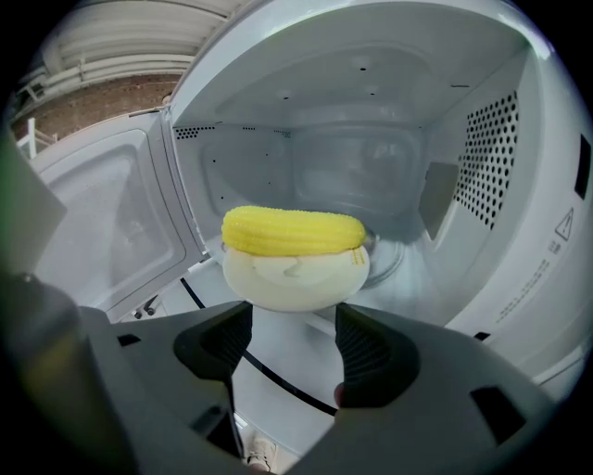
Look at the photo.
In camera coordinates, the spot at (200, 288) has a depth of 18.6 centimeters.
The depth of the spot at (308, 349) is 12.1 centimeters.
Comparing how far the spot at (291, 125) and the spot at (333, 350) are from the camera, the farther is the spot at (291, 125).
As the crow flies, the spot at (291, 125) to the spot at (308, 349) is 41.9 centimeters.
